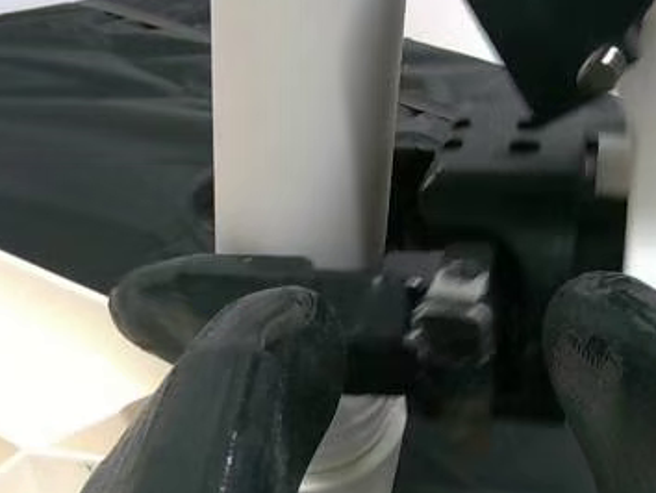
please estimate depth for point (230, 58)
Its depth is about 5.8 inches.
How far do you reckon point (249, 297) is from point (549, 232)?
roughly 2.3 inches
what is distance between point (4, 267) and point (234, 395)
About 6.6 inches, straight-line.
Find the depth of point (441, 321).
Around 4.6 inches.
